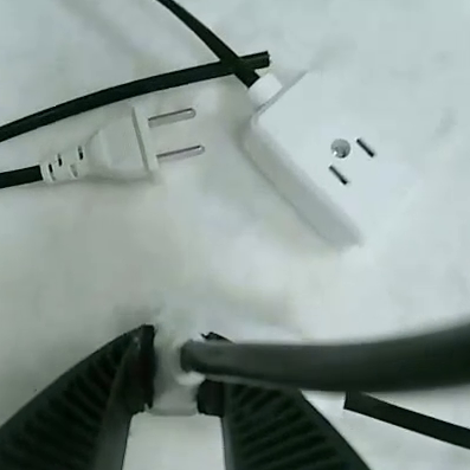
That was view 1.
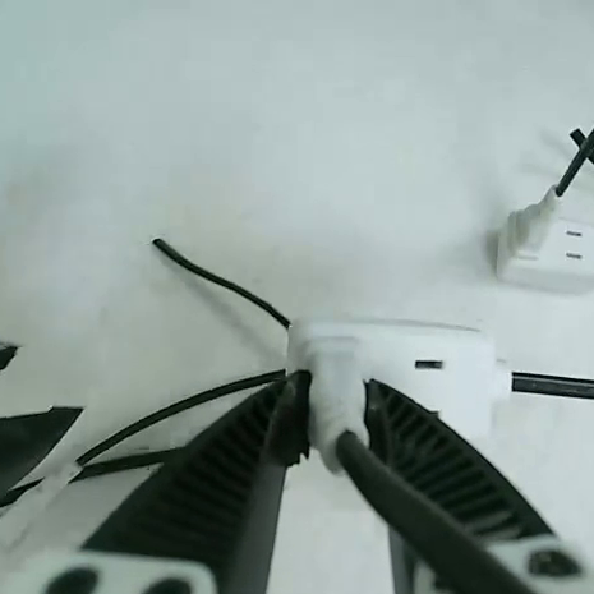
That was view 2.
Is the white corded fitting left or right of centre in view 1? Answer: left
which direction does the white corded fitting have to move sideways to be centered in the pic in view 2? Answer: left
